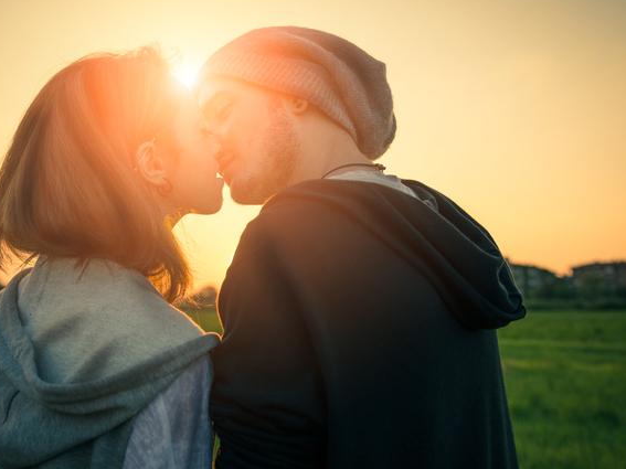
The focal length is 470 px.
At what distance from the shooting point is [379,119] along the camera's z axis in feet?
7.11

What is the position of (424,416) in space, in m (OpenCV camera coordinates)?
(0.30, 0.49, 1.25)

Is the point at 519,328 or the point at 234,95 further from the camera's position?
the point at 519,328

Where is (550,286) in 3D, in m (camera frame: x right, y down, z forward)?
(27.50, 6.02, 54.81)

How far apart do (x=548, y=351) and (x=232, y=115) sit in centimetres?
2112

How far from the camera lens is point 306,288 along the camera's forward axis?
1243 mm

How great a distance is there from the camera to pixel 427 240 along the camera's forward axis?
136cm

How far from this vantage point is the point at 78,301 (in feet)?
4.40

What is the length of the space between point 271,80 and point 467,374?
147 centimetres

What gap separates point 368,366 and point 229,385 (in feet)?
1.28

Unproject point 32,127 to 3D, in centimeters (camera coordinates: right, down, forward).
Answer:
(-93, -35, 156)

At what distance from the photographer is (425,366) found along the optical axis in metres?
1.26

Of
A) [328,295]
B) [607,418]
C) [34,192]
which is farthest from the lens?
[607,418]

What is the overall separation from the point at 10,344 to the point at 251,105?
55.9 inches

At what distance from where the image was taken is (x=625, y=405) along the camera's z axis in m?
9.81

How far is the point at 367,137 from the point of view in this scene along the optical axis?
2.17m

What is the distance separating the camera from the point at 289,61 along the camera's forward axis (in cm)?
211

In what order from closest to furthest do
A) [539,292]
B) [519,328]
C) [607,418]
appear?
[607,418] → [519,328] → [539,292]

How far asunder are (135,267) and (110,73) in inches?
26.9

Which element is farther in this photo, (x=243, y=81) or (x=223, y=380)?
(x=243, y=81)

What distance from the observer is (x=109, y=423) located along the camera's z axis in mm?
1209

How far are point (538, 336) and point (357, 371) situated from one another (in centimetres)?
2878

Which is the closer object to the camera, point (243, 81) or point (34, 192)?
point (34, 192)
